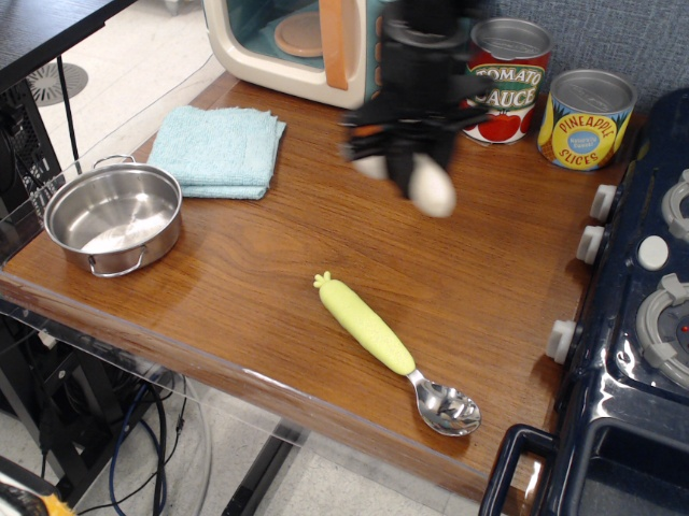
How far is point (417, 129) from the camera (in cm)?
39.7
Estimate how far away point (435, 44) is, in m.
0.342
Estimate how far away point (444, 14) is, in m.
0.336
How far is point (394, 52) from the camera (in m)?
0.368
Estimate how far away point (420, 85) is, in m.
0.367
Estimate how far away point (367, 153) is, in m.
0.393
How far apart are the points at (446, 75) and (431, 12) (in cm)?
4.4
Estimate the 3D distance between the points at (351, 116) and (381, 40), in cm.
4.8
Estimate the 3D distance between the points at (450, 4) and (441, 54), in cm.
2.8
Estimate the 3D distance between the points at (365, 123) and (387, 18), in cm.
5.9
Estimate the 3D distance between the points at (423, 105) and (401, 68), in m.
0.026
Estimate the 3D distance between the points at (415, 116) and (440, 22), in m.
0.059
